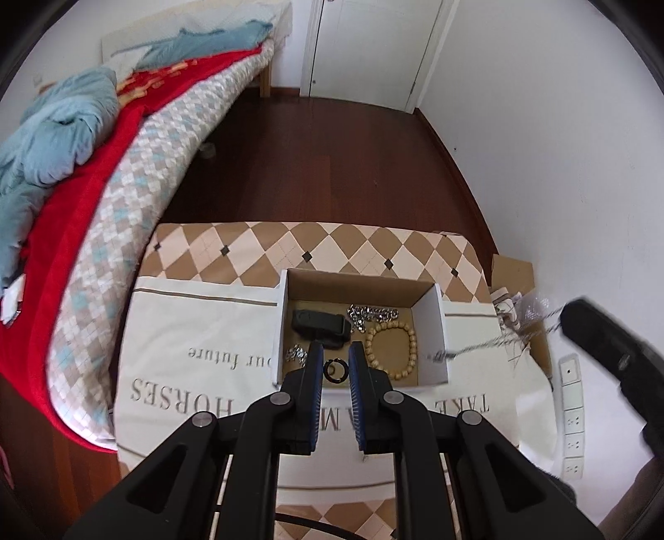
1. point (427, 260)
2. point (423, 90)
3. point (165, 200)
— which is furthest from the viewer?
point (423, 90)

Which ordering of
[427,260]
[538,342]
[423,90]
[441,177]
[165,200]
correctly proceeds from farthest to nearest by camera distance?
[423,90] → [441,177] → [538,342] → [165,200] → [427,260]

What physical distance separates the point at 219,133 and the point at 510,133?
5.100 feet

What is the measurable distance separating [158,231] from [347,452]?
427 millimetres

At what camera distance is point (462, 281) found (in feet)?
1.273

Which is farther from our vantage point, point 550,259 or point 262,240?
point 550,259

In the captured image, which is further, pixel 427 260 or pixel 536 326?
pixel 536 326

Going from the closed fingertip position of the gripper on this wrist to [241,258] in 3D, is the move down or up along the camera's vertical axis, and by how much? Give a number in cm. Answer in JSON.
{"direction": "up", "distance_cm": 6.8}

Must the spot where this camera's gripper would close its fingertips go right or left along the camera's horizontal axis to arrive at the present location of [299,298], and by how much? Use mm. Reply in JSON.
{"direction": "left", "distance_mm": 43}

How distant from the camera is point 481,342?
13.33 inches

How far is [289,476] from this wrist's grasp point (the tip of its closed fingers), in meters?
0.210

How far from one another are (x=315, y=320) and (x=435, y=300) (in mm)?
142

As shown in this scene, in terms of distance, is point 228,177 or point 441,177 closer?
point 228,177

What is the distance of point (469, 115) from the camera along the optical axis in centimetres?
107.7

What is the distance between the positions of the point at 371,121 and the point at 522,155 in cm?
111.0

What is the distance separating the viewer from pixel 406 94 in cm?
159.6

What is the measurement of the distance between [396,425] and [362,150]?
147.0cm

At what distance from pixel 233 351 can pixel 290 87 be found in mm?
2049

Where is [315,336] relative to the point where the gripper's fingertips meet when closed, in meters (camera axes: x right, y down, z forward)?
(-0.020, 0.028, 0.156)

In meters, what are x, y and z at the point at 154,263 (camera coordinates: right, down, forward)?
(-0.271, -0.027, 0.317)

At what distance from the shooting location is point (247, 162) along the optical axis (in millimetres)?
1109

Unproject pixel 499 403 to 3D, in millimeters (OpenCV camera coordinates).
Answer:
(251, 185, 294)

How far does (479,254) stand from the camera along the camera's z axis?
41.67 inches

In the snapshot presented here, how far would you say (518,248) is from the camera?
33.26 inches

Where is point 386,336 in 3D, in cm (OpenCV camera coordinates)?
(6.8, 7.1, 32.2)

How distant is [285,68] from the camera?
139.4cm

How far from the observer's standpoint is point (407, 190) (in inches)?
46.56
